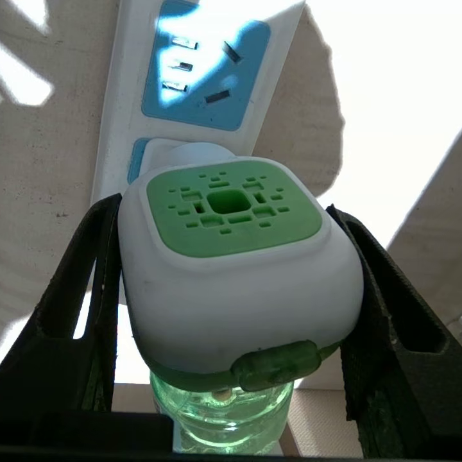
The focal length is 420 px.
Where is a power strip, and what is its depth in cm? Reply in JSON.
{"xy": [200, 50], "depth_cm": 14.8}
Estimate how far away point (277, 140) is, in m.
0.18
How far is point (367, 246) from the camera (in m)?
0.10
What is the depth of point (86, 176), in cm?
17.9
